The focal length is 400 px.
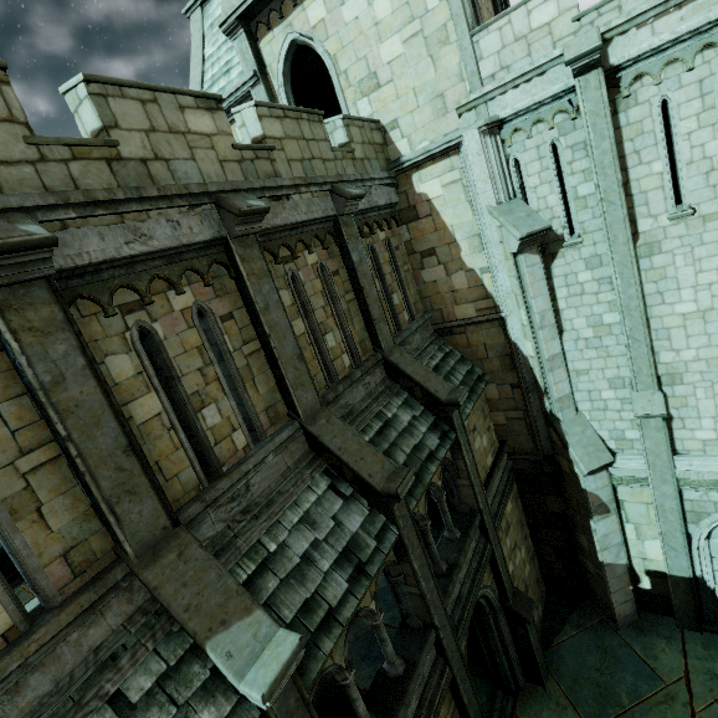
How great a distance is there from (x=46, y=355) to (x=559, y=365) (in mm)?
10875

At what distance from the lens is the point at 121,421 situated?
190 inches

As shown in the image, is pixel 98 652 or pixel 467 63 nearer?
pixel 98 652

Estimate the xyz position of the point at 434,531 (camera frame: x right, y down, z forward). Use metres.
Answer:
(2.16, 4.90, 11.57)

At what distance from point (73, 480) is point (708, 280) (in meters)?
12.3

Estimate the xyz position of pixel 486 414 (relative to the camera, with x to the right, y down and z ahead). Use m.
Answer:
(3.87, 1.64, 12.07)

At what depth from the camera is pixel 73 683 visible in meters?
4.36

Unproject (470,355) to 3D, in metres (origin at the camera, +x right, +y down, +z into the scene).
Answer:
(3.49, -0.13, 12.41)

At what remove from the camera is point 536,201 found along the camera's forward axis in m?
9.95

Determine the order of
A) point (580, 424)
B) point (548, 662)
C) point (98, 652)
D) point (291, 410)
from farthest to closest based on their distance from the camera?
point (548, 662), point (580, 424), point (291, 410), point (98, 652)

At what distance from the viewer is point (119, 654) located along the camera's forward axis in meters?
4.67

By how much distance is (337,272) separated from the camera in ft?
29.5

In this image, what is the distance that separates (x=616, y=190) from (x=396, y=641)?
1044 centimetres

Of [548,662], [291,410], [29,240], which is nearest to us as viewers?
[29,240]

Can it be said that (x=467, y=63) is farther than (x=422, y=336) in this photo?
No

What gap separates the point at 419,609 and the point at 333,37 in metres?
14.1

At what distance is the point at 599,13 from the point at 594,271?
17.7 feet

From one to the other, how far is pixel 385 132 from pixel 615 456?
436 inches

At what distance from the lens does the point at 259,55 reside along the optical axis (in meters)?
11.9

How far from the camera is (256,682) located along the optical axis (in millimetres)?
4378

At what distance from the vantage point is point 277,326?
276 inches

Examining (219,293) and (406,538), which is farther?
(406,538)

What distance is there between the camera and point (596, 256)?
975 cm
